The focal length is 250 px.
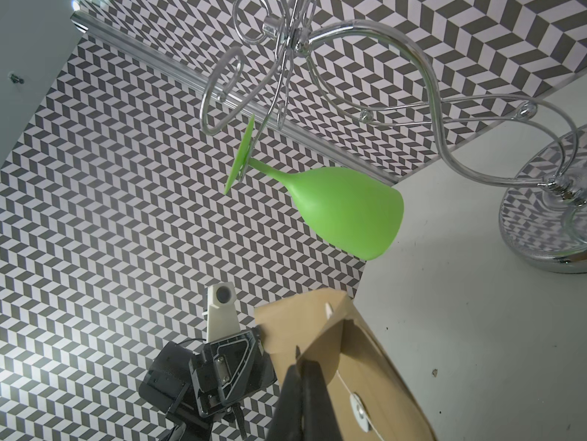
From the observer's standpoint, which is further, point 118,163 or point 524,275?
point 118,163

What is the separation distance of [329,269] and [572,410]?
53.0 centimetres

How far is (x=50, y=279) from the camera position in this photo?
565 mm

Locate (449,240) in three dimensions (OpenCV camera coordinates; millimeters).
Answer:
(245, 29, 401)

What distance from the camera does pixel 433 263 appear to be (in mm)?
412

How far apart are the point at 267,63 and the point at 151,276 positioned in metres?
0.556

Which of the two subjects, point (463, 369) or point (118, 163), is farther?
point (118, 163)

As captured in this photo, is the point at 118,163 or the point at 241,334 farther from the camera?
the point at 118,163

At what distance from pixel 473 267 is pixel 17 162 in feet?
3.169

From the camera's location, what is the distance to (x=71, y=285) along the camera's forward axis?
1.873 feet

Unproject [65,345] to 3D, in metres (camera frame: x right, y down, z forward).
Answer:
(-0.536, 0.273, 0.551)

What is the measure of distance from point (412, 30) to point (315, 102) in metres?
0.272

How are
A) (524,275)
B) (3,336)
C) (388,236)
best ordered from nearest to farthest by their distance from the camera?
1. (388,236)
2. (524,275)
3. (3,336)

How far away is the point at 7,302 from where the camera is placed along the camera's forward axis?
1.783 feet

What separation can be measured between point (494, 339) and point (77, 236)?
0.817 meters

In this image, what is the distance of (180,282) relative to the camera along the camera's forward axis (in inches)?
24.42

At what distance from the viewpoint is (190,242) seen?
63.7 centimetres

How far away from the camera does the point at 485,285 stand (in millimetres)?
310

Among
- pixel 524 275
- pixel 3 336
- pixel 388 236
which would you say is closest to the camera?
pixel 388 236

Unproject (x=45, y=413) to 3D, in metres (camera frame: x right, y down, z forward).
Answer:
(-0.566, 0.407, 0.527)

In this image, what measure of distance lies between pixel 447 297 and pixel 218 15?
637mm

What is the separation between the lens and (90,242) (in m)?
0.592

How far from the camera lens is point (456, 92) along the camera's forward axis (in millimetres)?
447
